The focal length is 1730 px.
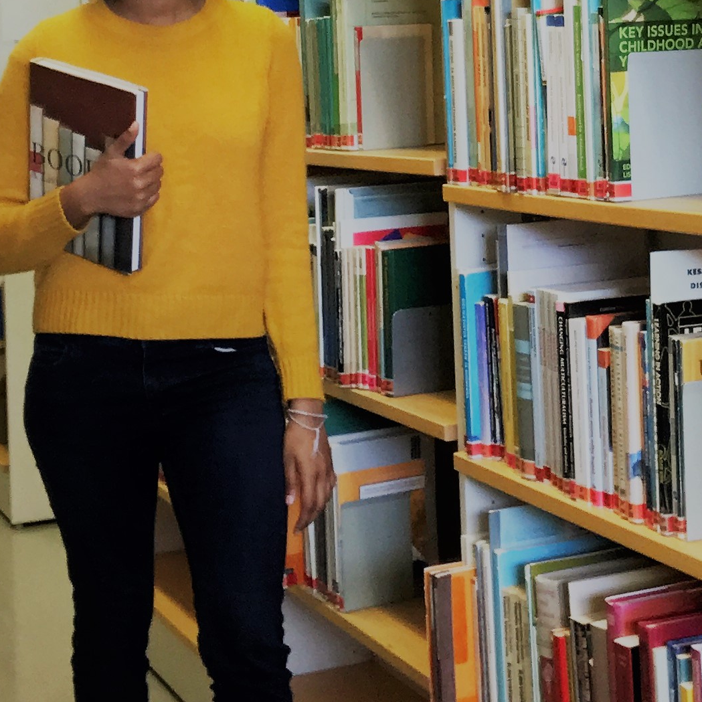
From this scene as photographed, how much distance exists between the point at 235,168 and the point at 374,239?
609mm

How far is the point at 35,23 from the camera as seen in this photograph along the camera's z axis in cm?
538

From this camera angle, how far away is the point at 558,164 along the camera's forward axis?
215cm

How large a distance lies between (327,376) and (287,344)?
0.66 m

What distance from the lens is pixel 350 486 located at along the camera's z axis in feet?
9.77

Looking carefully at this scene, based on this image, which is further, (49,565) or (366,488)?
(49,565)

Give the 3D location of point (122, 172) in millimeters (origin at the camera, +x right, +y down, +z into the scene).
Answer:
(-289, -228, 2221)

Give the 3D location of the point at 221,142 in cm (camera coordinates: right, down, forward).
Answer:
(-17, -28, 233)

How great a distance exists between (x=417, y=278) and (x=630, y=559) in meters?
0.70

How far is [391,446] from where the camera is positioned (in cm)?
302

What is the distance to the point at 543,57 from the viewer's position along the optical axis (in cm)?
216

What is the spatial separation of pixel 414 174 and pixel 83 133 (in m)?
0.88

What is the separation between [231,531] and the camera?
7.67 ft

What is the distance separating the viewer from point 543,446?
2.27m

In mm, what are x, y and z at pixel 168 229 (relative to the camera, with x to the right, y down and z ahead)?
(-240, -162, 2312)

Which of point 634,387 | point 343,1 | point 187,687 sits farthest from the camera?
point 187,687

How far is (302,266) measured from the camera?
241cm

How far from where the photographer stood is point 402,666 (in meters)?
2.72

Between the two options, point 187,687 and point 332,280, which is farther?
point 187,687

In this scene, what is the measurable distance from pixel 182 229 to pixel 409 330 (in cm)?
63

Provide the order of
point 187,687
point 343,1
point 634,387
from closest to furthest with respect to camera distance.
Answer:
point 634,387 → point 343,1 → point 187,687

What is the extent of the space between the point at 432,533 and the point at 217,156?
3.06 feet

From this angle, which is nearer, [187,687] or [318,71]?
[318,71]
